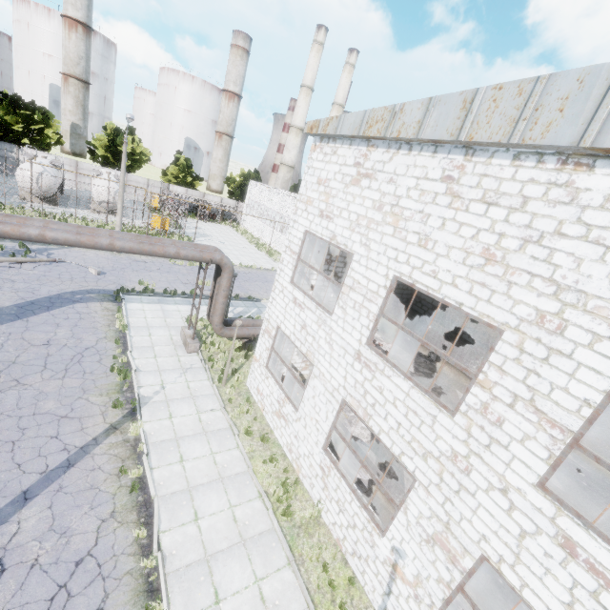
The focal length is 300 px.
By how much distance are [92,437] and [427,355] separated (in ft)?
39.5

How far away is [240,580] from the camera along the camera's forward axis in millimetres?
7605

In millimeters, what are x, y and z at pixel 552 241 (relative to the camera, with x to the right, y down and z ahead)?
(4197, -1076, 5176)

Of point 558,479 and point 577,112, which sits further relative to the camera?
point 558,479

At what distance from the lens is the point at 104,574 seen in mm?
6977

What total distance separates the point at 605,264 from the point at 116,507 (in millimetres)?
12014

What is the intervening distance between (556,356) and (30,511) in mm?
12152

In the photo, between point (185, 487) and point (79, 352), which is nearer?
point (185, 487)

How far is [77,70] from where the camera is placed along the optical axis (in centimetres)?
6969

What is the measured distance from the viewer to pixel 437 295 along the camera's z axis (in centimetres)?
684

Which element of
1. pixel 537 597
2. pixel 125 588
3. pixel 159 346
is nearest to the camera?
pixel 537 597

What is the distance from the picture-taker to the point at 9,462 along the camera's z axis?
8.52 metres

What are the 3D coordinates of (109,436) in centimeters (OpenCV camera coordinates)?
(-650, 435, 1012)

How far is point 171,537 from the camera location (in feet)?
26.3

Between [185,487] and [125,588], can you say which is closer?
[125,588]

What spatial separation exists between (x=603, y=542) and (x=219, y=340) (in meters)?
16.1

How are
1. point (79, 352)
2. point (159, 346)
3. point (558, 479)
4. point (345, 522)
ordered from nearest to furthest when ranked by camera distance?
point (558, 479), point (345, 522), point (79, 352), point (159, 346)

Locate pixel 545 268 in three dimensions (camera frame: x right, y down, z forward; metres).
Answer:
(4.13, -0.63, 5.24)

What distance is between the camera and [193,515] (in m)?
8.67

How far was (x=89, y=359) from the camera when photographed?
42.9 ft

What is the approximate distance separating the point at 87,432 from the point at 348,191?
37.6ft

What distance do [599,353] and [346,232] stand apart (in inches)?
253

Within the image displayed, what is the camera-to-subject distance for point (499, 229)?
5.85 metres
